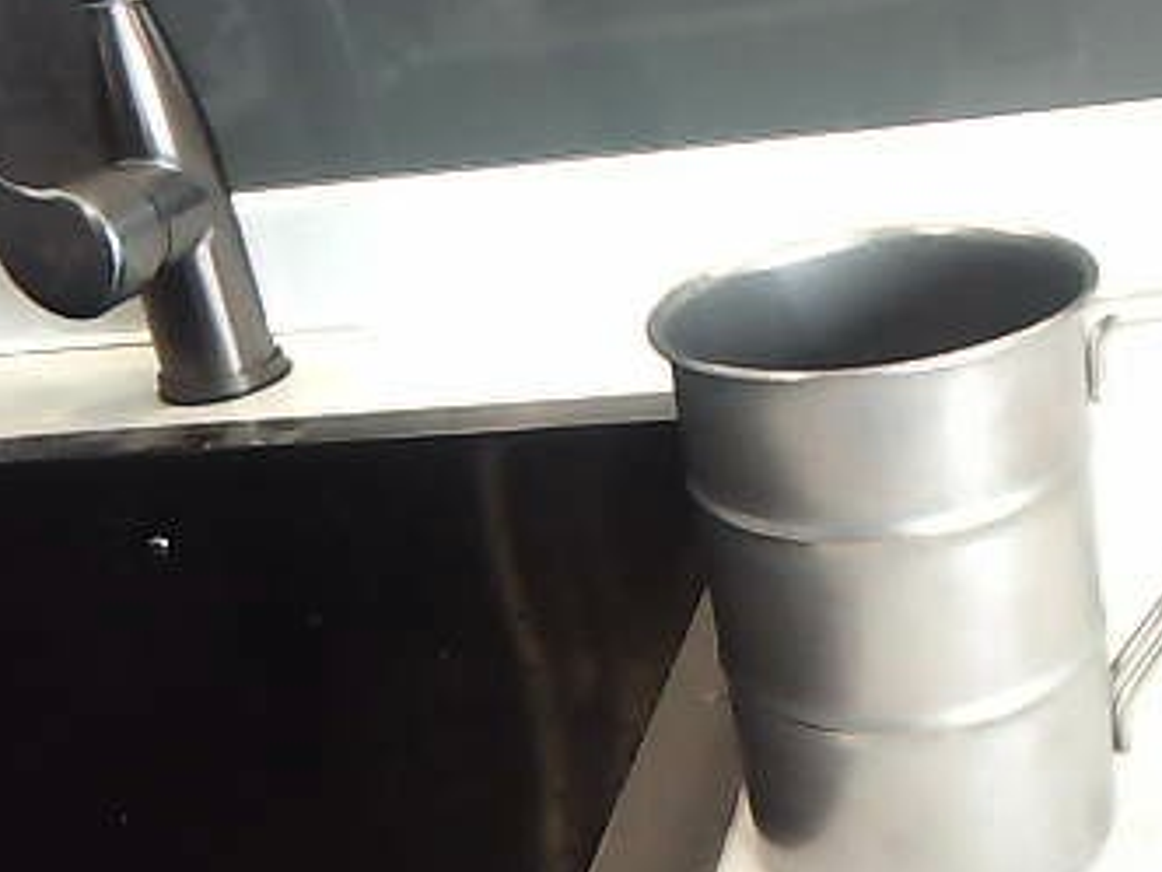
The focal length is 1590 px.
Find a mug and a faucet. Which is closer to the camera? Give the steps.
Mug: at (890, 390), depth: about 23.0 cm
Faucet: at (145, 225), depth: about 53.2 cm
Comparison: 23.0 < 53.2
Closer: mug
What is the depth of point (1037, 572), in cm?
25.4
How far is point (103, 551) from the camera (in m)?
0.529
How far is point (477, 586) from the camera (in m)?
0.510
